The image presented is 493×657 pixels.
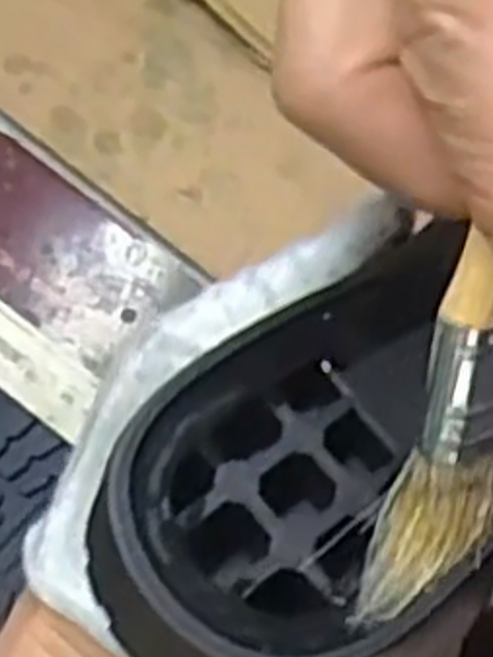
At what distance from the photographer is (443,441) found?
0.197 meters

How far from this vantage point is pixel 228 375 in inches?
8.55

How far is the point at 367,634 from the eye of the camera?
19.7 cm

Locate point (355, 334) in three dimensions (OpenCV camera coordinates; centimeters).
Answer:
(2.1, 0.1, 23.0)

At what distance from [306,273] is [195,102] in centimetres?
17.6

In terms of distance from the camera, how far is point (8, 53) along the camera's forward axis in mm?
403

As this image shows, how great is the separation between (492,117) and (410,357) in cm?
7.3

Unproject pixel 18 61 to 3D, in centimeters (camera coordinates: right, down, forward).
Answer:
(-7.5, -8.8, 40.3)

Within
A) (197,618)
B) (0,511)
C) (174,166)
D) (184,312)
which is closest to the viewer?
(197,618)

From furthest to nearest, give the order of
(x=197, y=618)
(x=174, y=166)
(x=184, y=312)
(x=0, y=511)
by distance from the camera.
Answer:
(x=174, y=166), (x=0, y=511), (x=184, y=312), (x=197, y=618)

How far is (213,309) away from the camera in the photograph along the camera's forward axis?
242mm

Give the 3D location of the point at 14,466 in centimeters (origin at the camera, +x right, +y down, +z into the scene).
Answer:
(-6.9, 4.2, 36.1)

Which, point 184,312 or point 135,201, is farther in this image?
point 135,201

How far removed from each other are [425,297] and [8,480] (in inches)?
6.74

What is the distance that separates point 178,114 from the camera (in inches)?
15.85

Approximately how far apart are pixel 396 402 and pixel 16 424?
0.178 m

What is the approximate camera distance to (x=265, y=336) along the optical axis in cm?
22.3

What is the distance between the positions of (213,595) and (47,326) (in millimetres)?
212

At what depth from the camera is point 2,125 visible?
16.02 inches

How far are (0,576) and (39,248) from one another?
10.9cm

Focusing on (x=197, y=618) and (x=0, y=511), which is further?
(x=0, y=511)

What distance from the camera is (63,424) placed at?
388mm
